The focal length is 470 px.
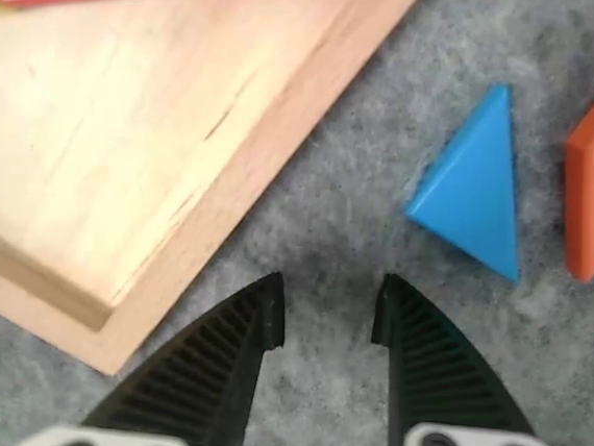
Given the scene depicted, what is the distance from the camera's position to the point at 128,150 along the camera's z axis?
108 mm

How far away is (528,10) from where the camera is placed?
0.323 ft

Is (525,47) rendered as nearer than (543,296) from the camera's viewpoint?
Yes

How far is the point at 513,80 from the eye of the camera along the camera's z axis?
0.103 m

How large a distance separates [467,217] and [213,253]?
2.32 inches

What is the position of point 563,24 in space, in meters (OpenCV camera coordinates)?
(0.058, -0.043, 0.099)

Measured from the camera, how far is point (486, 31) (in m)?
0.100

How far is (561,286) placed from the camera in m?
0.122

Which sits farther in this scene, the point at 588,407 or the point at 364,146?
the point at 588,407

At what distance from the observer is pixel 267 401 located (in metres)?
0.133

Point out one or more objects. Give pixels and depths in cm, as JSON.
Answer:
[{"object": "light blue triangle", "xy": [475, 189], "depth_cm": 10.4}]

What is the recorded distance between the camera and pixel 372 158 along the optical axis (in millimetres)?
110

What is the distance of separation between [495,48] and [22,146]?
0.107 metres

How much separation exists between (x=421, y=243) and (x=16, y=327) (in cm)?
10.6

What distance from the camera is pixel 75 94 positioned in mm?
103

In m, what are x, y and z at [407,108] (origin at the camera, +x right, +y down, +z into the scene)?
(0.025, -0.026, 0.106)

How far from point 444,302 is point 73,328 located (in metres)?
0.093
